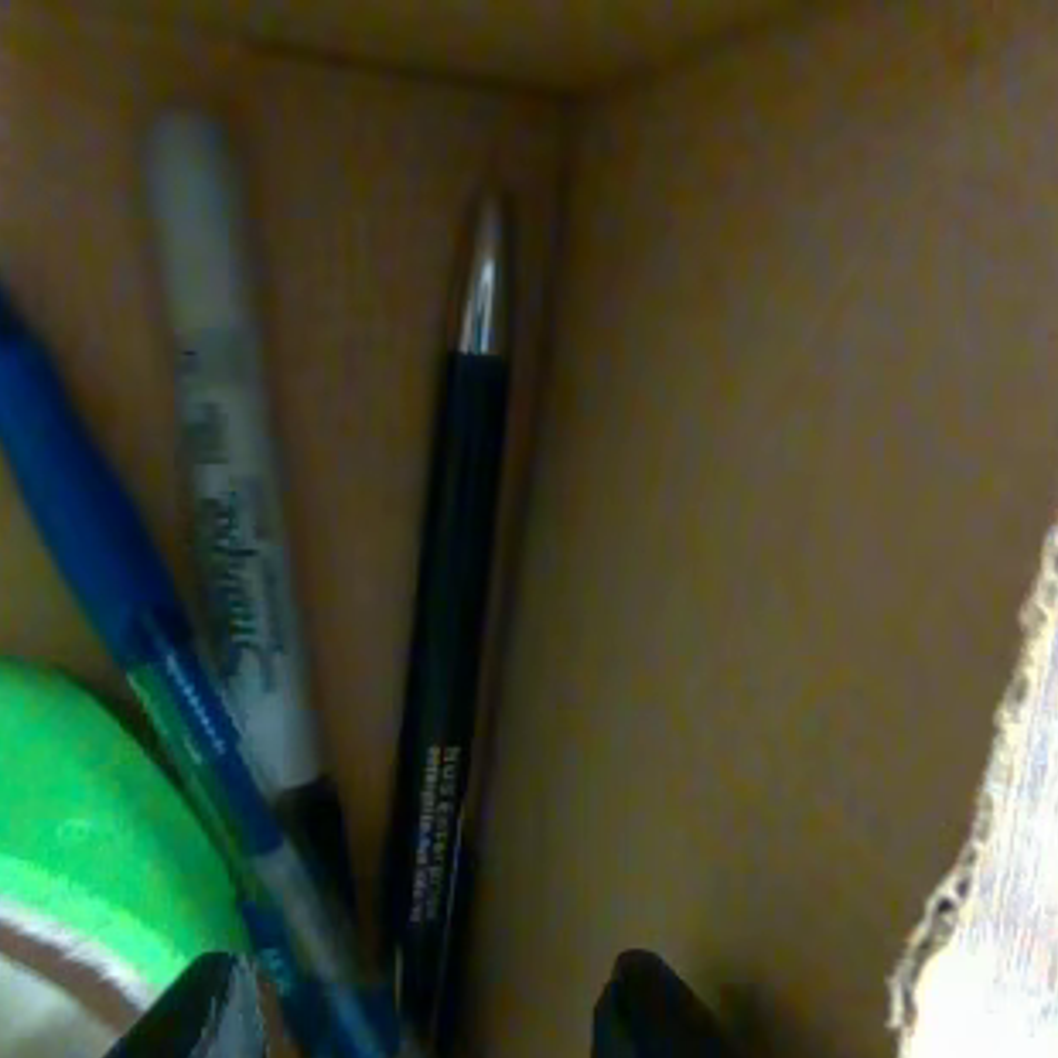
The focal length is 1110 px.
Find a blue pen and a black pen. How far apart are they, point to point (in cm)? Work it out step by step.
Blue pen: at (346, 1028), depth ≈ 16.5 cm
Black pen: at (428, 837), depth ≈ 16.7 cm
Gap in the image plane ≈ 3.1 cm
Depth gap = 16.7 - 16.5 = 0.2 cm
Distance = sqrt(gap in the image plane^2 + depth gap^2) = sqrt(3.1^2 + 0.2^2) = 3.1 cm
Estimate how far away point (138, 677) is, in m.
0.149
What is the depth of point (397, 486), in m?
0.155
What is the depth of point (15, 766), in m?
0.128
